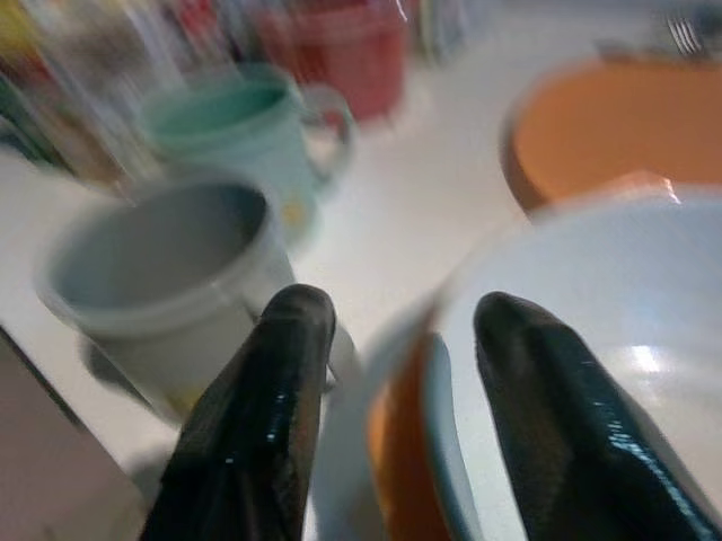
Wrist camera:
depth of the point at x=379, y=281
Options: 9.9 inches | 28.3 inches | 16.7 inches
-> 9.9 inches
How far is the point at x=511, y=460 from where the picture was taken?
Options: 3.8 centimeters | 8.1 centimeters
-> 8.1 centimeters
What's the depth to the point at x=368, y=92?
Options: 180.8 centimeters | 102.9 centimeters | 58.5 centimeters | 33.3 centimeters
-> 33.3 centimeters
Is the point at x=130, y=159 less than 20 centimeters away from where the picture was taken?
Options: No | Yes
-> No
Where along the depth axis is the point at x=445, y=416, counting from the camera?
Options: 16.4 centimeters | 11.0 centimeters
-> 11.0 centimeters
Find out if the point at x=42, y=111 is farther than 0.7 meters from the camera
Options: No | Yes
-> No
